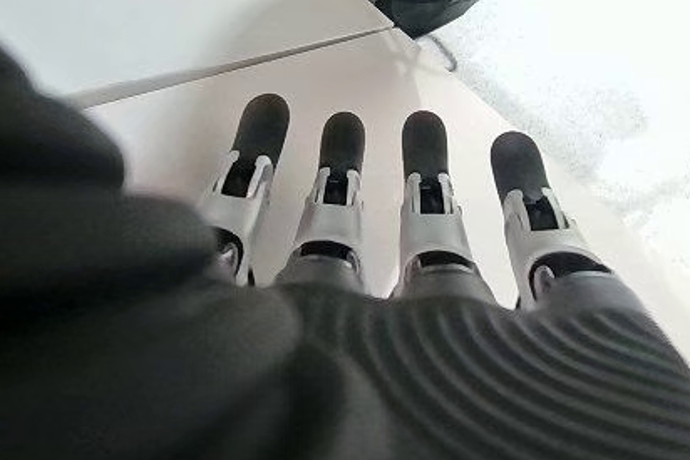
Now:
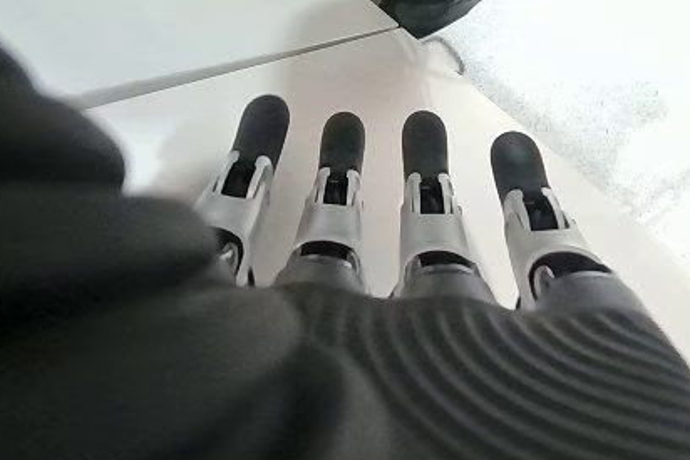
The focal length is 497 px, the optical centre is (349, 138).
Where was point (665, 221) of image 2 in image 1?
[656, 226]
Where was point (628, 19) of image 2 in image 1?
[624, 23]
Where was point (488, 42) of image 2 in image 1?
[483, 44]
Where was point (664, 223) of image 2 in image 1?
[654, 227]
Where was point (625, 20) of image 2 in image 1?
[620, 25]
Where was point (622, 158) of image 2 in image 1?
[614, 162]
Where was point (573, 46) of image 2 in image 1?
[568, 49]
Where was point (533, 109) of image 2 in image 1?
[527, 112]
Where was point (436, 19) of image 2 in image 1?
[432, 19]
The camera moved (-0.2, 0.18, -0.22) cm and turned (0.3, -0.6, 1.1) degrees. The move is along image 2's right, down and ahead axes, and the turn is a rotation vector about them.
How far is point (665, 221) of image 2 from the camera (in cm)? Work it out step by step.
In image 1: (656, 226)
Lens distortion: small
With the camera's turn undone = (656, 226) rotated by (-0.3, 0.6, -1.1) degrees = (665, 223)
Shift in y = 223 - 221 = 2 px, too small to triangulate
Estimated depth ~ 51.9 cm
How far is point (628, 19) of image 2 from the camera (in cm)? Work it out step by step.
In image 1: (624, 23)
Lens distortion: small
With the camera's turn undone = (624, 23) rotated by (-0.3, 0.6, -1.1) degrees = (628, 20)
Shift in y = 20 - 19 = 1 px, too small to triangulate
Estimated depth ~ 49.0 cm
